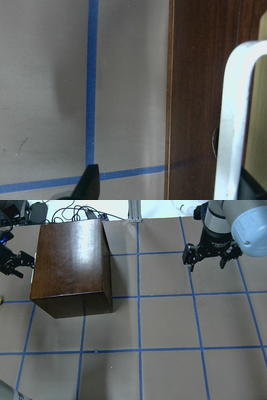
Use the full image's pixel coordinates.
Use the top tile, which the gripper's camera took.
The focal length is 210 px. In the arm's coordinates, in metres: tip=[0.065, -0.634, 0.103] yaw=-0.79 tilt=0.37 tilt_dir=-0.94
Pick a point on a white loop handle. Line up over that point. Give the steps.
White loop handle: at (233, 119)
Where the gripper would land: (124, 127)
Error right in the picture ~ 0.030 m
Error up in the picture ~ 0.046 m
Picture right, in the arm's axes = (cos(yaw), sin(yaw)) = (cos(-0.79), sin(-0.79)) = (0.704, -0.710)
Picture up, in the arm's axes = (-sin(yaw), cos(yaw)) = (0.710, 0.704)
Move = error right * picture right + error up * picture up = 0.030 * (0.704, -0.710) + 0.046 * (0.710, 0.704) = (0.054, 0.011) m
Target = tip + move = (0.065, -0.634) + (0.054, 0.011) = (0.119, -0.623) m
Distance to move = sqrt(0.054**2 + 0.011**2) = 0.055 m
Lined up already (within 0.02 m)? 0.055 >= 0.02, so no
